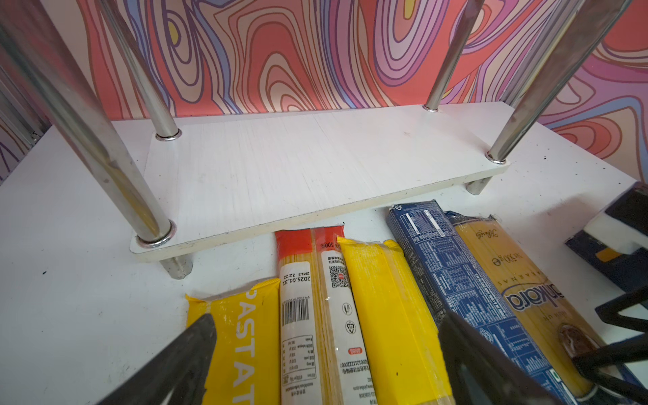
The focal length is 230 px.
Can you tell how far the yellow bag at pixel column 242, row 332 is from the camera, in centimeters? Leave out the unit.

19.5

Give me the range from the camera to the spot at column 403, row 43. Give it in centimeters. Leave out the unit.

55.1

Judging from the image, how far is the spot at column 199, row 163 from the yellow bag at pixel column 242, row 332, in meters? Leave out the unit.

0.190

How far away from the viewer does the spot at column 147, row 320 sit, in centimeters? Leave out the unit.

22.0

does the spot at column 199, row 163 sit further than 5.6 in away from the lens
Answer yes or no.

yes

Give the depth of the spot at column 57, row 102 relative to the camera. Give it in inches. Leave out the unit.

4.7

